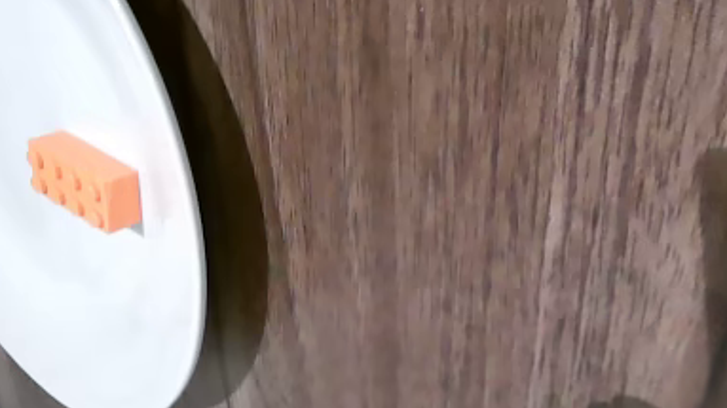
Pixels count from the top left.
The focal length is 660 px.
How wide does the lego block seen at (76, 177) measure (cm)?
1.9 cm.
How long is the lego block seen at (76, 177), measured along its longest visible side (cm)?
3.7 cm.
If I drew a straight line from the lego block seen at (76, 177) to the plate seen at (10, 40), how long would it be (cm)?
6.6 cm.
